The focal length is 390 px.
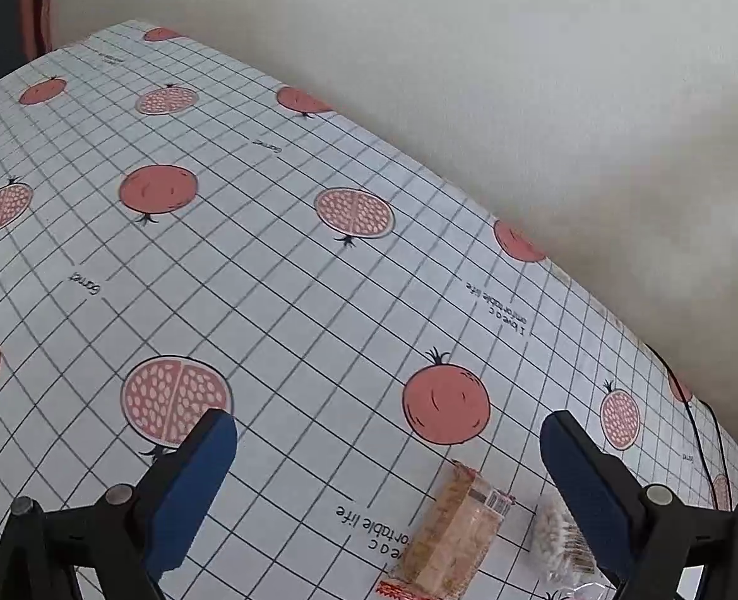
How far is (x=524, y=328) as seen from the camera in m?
0.332

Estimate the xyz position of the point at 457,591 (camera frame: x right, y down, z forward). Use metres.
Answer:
(0.050, 0.171, 0.176)

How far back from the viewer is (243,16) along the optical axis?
0.444 m

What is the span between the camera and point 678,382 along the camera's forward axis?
375mm

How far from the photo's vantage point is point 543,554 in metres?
0.201

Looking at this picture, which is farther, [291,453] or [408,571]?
[291,453]

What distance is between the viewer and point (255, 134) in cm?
35.7

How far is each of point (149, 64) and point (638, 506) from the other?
23.22 inches

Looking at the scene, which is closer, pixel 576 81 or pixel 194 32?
pixel 576 81

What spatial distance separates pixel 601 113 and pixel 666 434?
14.36 inches

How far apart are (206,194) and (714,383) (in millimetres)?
720

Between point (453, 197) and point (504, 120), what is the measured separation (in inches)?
4.62

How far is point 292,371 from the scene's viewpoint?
0.814 feet

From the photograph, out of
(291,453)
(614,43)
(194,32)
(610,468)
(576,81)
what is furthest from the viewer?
(194,32)

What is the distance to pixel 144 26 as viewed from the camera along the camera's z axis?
0.433 metres

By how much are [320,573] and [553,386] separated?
24.3cm

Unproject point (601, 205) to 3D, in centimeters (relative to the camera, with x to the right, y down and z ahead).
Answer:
(27.3, -11.3, 39.0)

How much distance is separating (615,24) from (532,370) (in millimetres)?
354

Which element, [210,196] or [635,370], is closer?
[210,196]

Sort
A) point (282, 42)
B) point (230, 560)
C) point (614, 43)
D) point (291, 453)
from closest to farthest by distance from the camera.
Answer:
point (230, 560) → point (291, 453) → point (614, 43) → point (282, 42)

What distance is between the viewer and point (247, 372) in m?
0.238

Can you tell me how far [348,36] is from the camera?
0.407 meters

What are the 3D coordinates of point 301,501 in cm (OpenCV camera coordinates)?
(-4.1, 11.9, 20.6)
